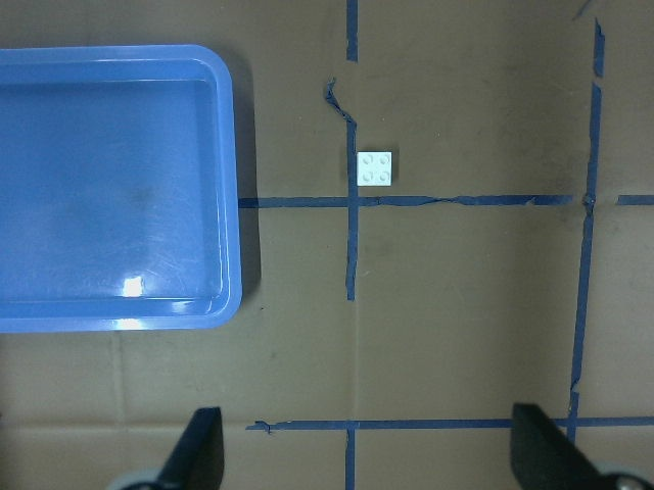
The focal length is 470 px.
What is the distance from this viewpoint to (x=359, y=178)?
453mm

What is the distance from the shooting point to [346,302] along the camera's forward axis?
0.490 meters

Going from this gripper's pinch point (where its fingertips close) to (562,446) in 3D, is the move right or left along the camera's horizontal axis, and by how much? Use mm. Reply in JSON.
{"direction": "right", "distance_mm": 47}

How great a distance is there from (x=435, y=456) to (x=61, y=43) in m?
0.571

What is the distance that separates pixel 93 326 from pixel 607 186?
0.528m

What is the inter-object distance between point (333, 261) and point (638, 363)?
1.129 feet

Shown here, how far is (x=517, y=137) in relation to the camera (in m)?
0.467

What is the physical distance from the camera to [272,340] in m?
0.495

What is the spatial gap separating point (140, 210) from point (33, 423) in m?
0.266

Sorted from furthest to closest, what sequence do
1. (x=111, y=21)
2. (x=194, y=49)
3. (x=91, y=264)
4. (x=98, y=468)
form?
(x=98, y=468)
(x=91, y=264)
(x=111, y=21)
(x=194, y=49)

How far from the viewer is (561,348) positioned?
0.499m

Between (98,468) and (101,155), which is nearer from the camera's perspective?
(101,155)

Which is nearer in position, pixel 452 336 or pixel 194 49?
pixel 194 49

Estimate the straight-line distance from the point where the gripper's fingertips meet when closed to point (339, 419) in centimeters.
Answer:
37.3

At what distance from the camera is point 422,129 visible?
0.465 meters

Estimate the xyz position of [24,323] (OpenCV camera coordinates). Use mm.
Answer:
(-303, 80, 460)

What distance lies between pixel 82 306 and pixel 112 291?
3.3cm

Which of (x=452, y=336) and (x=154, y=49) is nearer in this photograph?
(x=154, y=49)

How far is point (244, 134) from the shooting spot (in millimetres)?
464

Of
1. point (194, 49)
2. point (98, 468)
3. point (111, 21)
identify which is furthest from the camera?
point (98, 468)

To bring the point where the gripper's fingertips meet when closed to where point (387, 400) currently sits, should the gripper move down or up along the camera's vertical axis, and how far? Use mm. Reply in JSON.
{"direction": "down", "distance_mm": 111}

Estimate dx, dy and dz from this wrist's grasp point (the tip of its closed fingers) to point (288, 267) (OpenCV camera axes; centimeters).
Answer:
(-5.6, -3.3, 32.5)

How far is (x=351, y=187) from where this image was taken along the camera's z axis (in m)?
0.473

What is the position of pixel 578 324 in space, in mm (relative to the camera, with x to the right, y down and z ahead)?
(258, 87, 495)

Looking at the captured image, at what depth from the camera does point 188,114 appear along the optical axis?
461 mm

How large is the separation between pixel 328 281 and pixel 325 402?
133mm

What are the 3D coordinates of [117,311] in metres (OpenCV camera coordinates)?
(-0.216, 0.070, 0.471)
